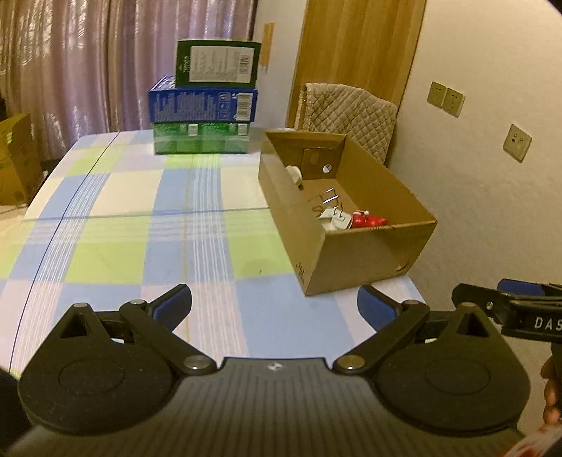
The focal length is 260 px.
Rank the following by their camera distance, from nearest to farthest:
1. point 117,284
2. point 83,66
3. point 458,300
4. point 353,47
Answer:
point 458,300 < point 117,284 < point 353,47 < point 83,66

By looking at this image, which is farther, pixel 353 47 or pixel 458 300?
pixel 353 47

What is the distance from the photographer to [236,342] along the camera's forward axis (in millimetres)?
316

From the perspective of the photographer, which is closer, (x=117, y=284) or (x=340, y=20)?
(x=117, y=284)

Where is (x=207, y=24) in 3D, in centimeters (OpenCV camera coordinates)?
(-39.0, -114.4, 115.1)

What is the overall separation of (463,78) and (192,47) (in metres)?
0.867

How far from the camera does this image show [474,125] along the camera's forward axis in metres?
0.647

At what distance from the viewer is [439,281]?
866 mm

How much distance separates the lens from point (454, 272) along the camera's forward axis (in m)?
0.792

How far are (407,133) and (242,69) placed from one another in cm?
75.5

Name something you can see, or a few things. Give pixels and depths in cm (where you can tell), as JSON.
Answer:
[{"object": "checked table", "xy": [123, 228], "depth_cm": 43.9}, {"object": "white adapter", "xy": [335, 218], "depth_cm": 48.4}, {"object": "white round plug", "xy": [294, 174]}, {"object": "open cardboard box", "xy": [351, 256], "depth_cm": 34.8}]

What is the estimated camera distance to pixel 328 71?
80.6 centimetres

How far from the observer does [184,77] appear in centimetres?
54.1

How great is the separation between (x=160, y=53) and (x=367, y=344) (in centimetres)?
170.2

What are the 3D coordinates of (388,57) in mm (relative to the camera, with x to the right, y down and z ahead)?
(439, -646, 806)

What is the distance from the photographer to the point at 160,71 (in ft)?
4.196

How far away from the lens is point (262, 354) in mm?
308

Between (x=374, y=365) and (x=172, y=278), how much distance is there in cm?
37.3
